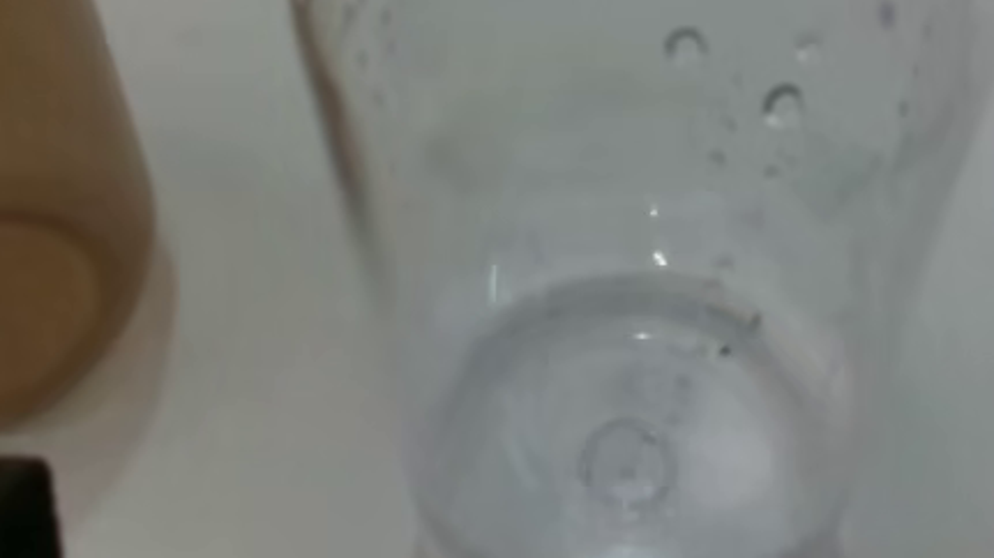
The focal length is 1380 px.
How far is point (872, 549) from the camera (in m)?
0.196
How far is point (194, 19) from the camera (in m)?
0.271
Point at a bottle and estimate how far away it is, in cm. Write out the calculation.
Pixel: (653, 181)
Edge pixels: (333, 154), (965, 154)
Apparent size = 965 - 333 = 632 px
True size ≈ 11.1 cm
Depth = focal length × true size / apparent size = 1380 × 11.1 / 632 = 24.2 cm
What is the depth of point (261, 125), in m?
0.252
